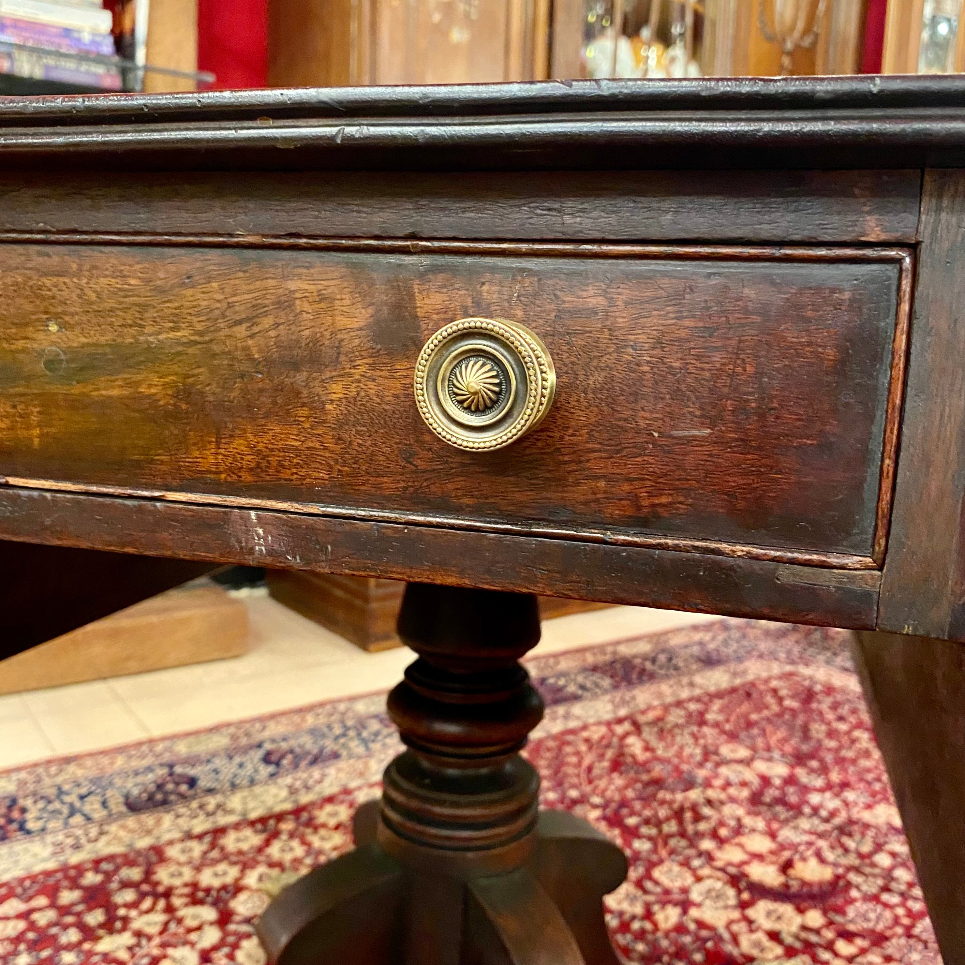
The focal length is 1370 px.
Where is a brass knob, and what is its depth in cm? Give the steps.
Position in the image: (483, 382)
Endpoints: (416, 396), (554, 370)
Size in pixels = √((554 − 416)² + (396 − 370)²) = 140 px
True size ≈ 3.9 cm
Distance from the camera = focal length × true size / size in pixels = 1370 × 3.9 / 140 = 38.2 cm
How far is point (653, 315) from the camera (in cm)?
37.5
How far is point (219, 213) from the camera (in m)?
0.39
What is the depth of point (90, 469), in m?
0.41
